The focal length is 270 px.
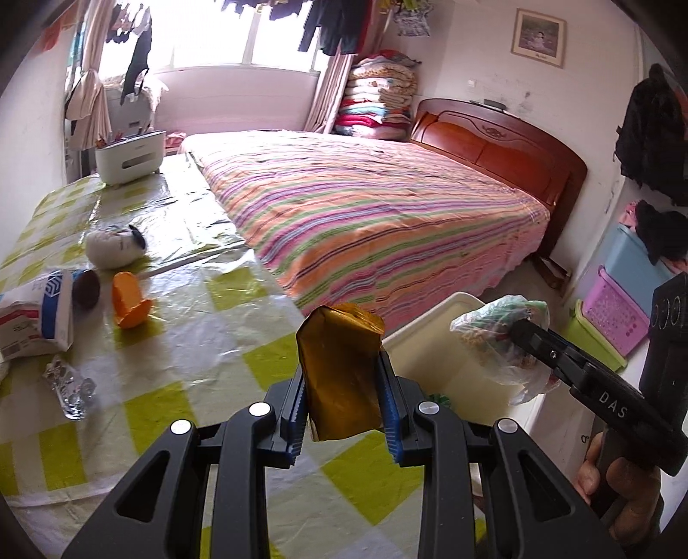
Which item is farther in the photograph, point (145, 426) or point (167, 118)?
point (167, 118)

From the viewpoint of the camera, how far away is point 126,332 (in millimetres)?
185

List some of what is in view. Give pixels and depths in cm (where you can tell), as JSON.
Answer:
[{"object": "table", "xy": [181, 344], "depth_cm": 19.5}, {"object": "box", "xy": [129, 157]}, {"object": "bag", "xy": [35, 318]}, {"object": "cup", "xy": [127, 299], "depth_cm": 18.1}]

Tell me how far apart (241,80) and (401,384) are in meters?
2.93

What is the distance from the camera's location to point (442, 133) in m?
1.98

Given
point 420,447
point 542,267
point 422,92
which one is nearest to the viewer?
point 420,447

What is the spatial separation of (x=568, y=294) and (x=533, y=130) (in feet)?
4.30

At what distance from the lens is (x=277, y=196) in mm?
469

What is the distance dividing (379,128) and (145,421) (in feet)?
8.82

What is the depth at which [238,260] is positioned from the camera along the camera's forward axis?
0.30 metres

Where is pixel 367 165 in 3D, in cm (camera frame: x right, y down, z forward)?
(8.5, -44.6, 85.2)

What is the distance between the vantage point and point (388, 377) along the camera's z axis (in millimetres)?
96

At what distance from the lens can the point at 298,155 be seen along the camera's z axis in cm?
79.1

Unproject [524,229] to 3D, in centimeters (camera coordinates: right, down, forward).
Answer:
(86.2, -29.9, 101.9)

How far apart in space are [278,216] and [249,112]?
2.56 meters

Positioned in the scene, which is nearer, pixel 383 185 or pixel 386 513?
pixel 386 513

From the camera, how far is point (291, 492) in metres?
0.13

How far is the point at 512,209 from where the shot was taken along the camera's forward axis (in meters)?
1.00
